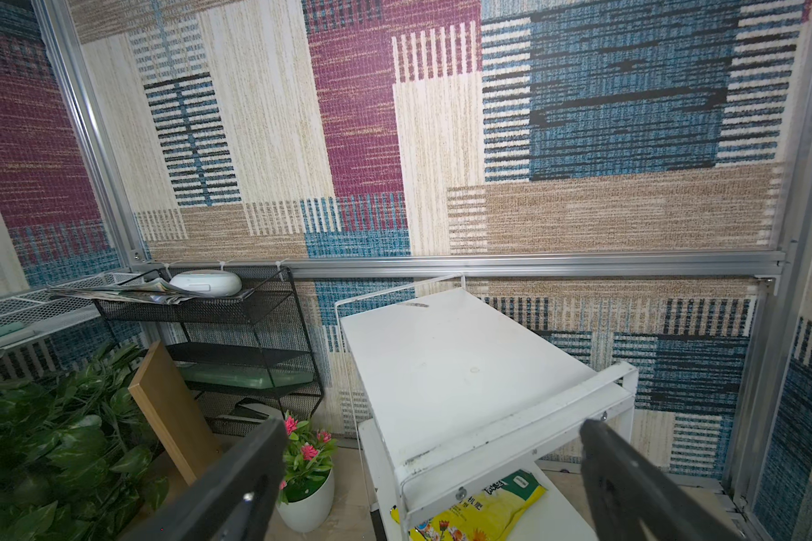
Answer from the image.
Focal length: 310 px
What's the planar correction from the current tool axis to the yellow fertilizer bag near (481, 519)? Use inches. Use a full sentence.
The in-plane displacement from the gripper axis to the yellow fertilizer bag near (481, 519) amounts to 2.0 in to the right and 11.3 in down.
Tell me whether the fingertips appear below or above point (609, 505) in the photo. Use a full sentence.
In the photo, the fingertips are above point (609, 505).
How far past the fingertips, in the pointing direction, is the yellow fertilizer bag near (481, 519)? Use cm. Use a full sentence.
The forward offset of the yellow fertilizer bag near (481, 519) from the gripper's fingertips along the gripper's pointing direction is 11.9 cm.
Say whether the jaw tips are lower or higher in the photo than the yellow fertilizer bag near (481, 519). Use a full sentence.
The jaw tips are higher in the photo.
